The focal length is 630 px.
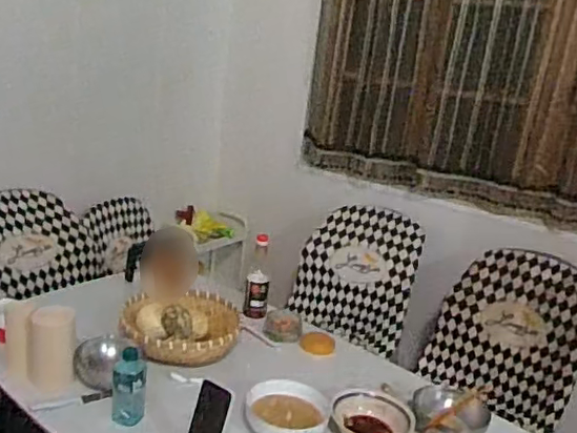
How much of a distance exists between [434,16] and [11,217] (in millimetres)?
1544

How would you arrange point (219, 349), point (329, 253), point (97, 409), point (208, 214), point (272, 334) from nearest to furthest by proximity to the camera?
point (97, 409), point (219, 349), point (272, 334), point (329, 253), point (208, 214)

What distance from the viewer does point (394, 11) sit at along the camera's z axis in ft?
7.348

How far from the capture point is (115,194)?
2.320 meters

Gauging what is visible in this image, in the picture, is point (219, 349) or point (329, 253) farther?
point (329, 253)

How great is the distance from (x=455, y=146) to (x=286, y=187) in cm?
70.2

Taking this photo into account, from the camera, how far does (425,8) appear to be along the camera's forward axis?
220.9 cm

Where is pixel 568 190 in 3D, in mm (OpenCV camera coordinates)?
(892, -81, 2100)

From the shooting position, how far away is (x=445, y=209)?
7.801 ft

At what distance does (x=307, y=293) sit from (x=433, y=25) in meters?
1.031

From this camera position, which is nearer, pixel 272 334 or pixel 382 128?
pixel 272 334

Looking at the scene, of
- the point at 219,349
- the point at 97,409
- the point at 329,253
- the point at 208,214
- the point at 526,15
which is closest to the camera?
the point at 97,409

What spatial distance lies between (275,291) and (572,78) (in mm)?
1304

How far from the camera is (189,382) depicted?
4.345ft

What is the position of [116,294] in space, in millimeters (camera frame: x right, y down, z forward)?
(-423, 192, 1514)

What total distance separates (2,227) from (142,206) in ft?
2.129

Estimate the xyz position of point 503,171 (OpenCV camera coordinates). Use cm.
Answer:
(72.0, -14.9, 218.3)

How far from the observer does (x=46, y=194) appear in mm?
2021

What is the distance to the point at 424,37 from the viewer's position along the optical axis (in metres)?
2.222

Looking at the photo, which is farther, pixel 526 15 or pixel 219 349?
pixel 526 15

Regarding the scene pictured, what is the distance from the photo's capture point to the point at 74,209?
6.916ft

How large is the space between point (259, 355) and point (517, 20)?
1398mm

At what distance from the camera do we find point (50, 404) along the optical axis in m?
1.204
